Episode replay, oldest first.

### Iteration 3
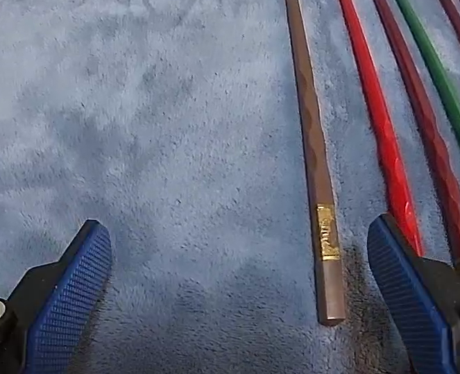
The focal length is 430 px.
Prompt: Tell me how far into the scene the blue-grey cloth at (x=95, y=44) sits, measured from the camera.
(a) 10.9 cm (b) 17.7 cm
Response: (b) 17.7 cm

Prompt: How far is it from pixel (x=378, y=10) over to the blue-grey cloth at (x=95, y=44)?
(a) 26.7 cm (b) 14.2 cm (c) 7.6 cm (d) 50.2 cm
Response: (b) 14.2 cm

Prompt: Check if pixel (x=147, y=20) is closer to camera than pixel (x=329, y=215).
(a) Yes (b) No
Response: (b) No

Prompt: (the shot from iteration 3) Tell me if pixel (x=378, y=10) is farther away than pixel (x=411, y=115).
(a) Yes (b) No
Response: (a) Yes

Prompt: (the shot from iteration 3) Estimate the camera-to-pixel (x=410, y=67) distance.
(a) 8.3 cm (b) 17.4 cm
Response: (b) 17.4 cm


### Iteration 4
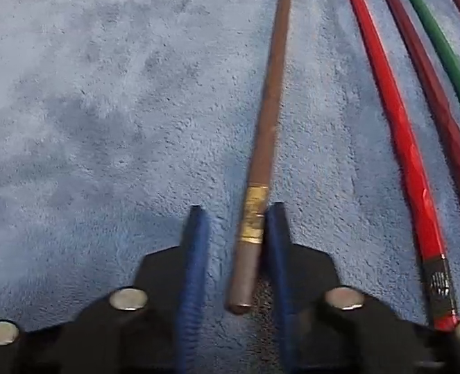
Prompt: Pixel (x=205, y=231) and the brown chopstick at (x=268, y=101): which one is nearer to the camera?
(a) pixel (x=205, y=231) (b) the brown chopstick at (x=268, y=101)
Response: (a) pixel (x=205, y=231)

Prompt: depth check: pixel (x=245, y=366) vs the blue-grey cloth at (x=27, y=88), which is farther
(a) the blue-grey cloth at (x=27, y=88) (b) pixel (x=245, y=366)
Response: (a) the blue-grey cloth at (x=27, y=88)


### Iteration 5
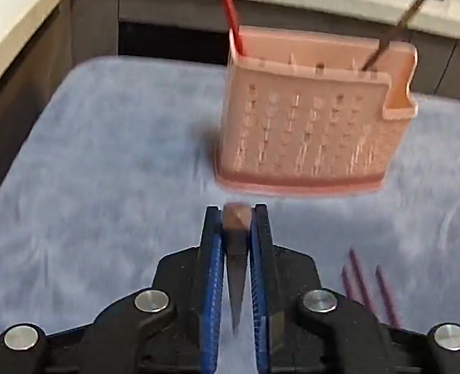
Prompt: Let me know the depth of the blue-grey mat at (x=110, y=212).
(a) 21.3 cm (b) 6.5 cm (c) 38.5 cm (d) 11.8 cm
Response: (c) 38.5 cm

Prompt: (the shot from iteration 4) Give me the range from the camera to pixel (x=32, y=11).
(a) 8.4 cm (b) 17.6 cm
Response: (b) 17.6 cm

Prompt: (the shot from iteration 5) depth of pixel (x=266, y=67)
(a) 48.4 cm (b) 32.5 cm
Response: (b) 32.5 cm

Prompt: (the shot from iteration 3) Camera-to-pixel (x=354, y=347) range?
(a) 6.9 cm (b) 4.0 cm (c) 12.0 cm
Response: (c) 12.0 cm

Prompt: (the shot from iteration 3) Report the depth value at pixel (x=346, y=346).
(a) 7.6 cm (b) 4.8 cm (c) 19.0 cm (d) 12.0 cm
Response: (d) 12.0 cm

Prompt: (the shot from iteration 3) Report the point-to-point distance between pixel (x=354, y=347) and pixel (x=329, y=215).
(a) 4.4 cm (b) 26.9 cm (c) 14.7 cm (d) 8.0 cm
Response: (a) 4.4 cm

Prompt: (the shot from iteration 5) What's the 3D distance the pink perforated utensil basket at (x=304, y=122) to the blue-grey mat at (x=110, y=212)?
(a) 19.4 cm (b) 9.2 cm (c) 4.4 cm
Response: (a) 19.4 cm

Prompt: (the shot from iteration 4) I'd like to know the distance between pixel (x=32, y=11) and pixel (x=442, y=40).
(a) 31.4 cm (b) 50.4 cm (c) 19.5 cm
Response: (c) 19.5 cm

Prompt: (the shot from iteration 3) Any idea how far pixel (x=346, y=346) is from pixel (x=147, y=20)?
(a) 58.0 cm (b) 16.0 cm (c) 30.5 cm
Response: (b) 16.0 cm

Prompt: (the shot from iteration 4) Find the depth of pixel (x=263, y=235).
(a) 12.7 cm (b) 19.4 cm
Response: (a) 12.7 cm

